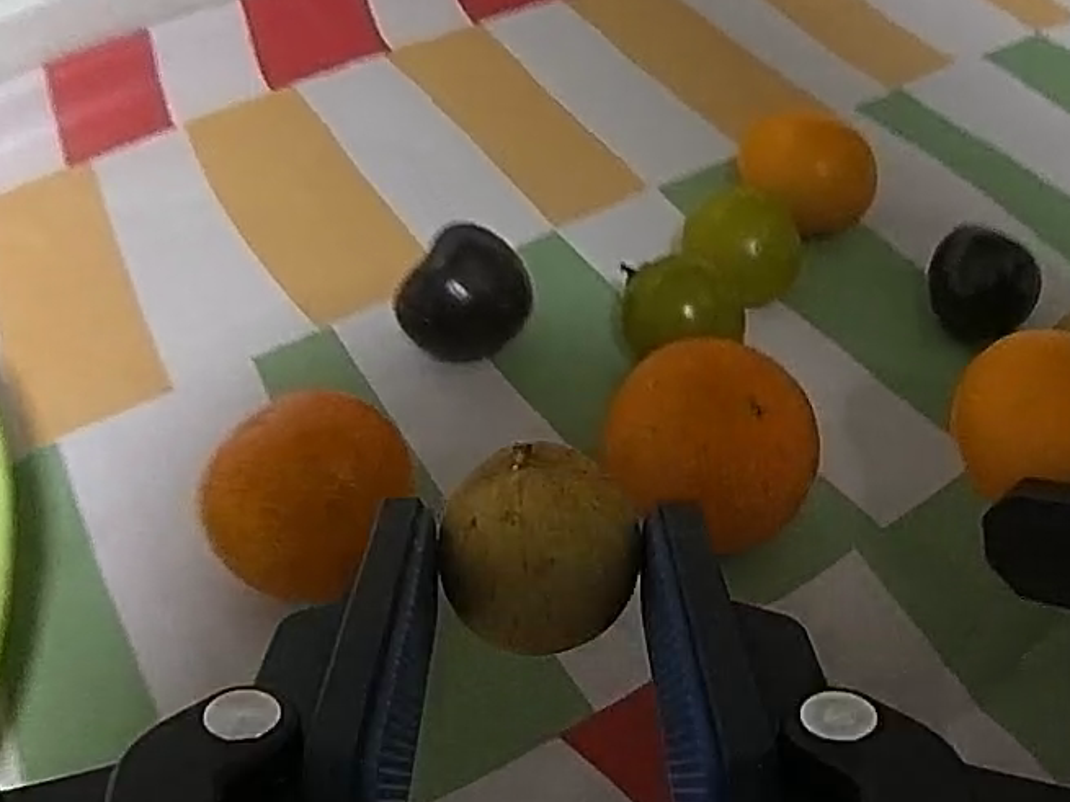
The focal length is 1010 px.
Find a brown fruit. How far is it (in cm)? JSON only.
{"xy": [535, 531], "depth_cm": 11.9}
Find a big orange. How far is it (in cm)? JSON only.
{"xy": [289, 494], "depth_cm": 16.6}
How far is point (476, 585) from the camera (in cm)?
12.0
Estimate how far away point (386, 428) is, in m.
0.183
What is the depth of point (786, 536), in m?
0.192
